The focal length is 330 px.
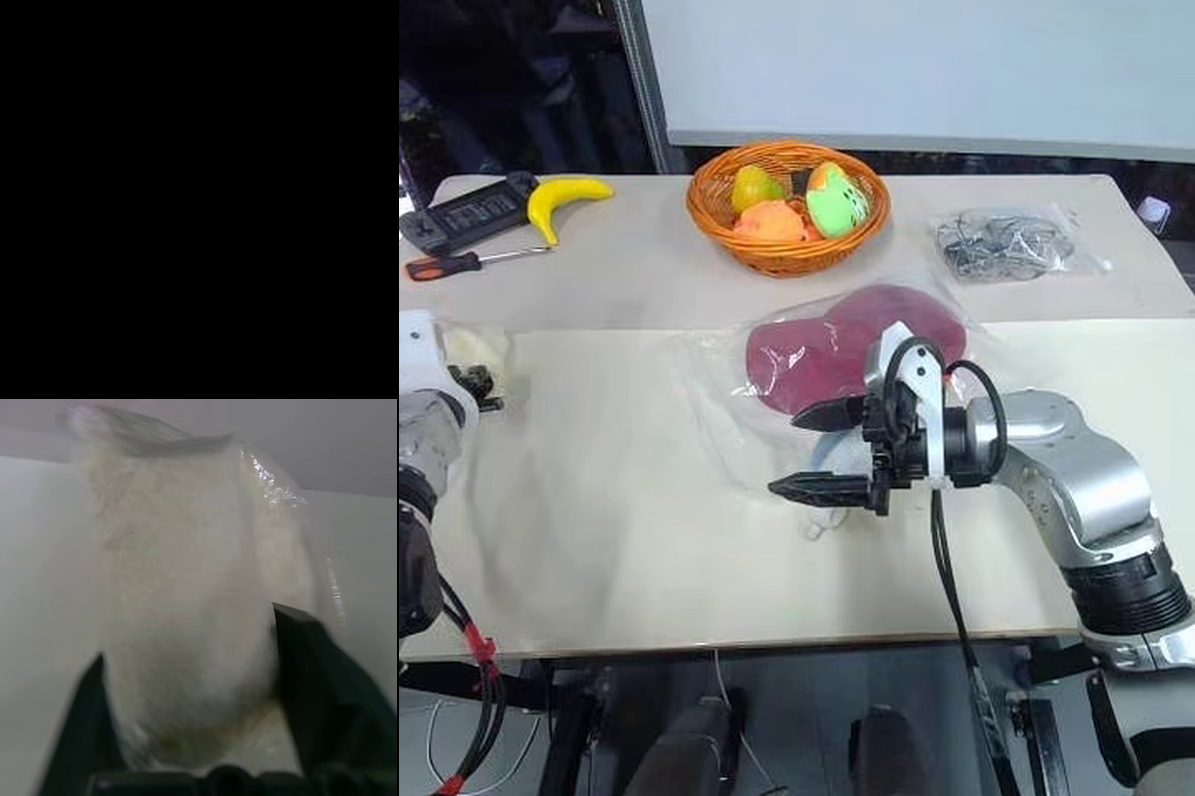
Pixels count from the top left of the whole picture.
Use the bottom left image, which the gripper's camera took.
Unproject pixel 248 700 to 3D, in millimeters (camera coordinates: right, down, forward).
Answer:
(11, 23, 72)

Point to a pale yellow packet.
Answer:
(187, 565)

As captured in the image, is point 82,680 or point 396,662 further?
point 396,662

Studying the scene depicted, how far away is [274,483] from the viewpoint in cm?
12.0

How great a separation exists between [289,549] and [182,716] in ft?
0.223

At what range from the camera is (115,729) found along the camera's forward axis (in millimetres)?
64

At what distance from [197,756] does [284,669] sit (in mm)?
29

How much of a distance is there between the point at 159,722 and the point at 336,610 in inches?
2.53

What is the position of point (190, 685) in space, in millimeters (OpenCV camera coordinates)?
(-2, 19, 68)

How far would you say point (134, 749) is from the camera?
6.4cm

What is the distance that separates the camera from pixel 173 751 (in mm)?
65

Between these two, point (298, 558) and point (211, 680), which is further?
point (298, 558)

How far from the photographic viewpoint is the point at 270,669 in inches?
3.03

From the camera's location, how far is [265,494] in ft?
0.371

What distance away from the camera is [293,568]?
106 millimetres

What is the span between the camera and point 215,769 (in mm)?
61
